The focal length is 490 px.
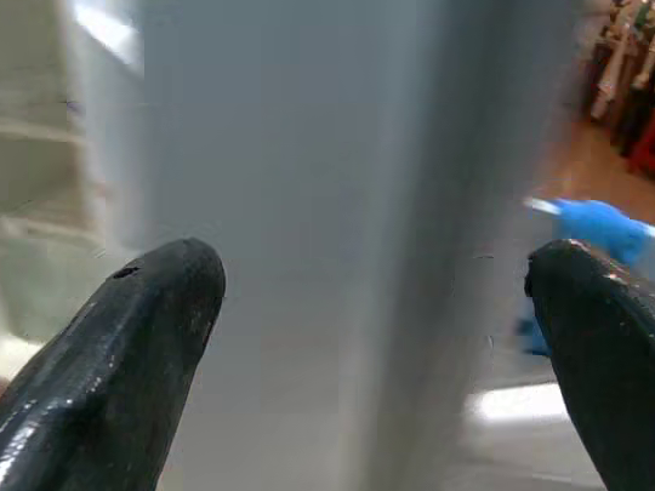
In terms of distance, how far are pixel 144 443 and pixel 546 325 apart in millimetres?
74

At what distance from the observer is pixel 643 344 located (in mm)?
67

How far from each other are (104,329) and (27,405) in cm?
1.2

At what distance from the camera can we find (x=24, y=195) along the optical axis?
2.832 feet

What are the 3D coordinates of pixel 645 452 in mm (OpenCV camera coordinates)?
(45, 29, 68)

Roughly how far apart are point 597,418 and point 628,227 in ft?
1.882

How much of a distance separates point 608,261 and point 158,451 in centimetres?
8.2

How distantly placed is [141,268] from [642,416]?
79 mm

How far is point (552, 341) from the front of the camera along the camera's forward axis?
0.094m

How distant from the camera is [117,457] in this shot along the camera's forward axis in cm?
6.5

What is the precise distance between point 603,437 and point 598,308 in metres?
0.021

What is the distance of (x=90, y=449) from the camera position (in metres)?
0.059

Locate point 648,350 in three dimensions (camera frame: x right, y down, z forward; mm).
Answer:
(44, 14, 66)

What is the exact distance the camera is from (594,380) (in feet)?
0.261

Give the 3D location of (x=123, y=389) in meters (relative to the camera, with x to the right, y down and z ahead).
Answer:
(-0.026, 0.018, 0.064)

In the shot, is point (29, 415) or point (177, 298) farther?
point (177, 298)

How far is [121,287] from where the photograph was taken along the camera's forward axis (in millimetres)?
75

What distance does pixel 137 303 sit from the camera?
0.071 meters

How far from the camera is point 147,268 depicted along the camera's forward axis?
0.081 m

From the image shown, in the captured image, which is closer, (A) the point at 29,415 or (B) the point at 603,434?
(A) the point at 29,415
